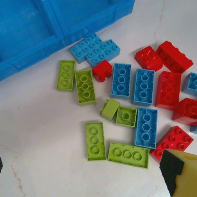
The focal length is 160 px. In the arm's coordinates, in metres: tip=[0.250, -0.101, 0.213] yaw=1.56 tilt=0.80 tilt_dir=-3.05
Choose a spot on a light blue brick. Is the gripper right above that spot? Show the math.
Light blue brick: at (145, 127)
Where the gripper would land: (91, 156)
Gap right in the picture ~ 0.094 m
Gap up in the picture ~ 0.046 m
Picture right, in the arm's axes = (cos(yaw), sin(yaw)) = (cos(1.56), sin(1.56)) = (0.011, 1.000)
Picture up, in the arm's axes = (-sin(yaw), cos(yaw)) = (-1.000, 0.011)
Move = gap right * picture right + gap up * picture up = 0.094 * (0.011, 1.000) + 0.046 * (-1.000, 0.011) = (-0.045, 0.095) m
New position = tip + move = (0.250, -0.101) + (-0.045, 0.095) = (0.205, -0.006) m
Distance to move = sqrt((-0.045)**2 + 0.095**2) = 0.105 m
Lined up (within 0.02 m)? 0.105 >= 0.02, so no
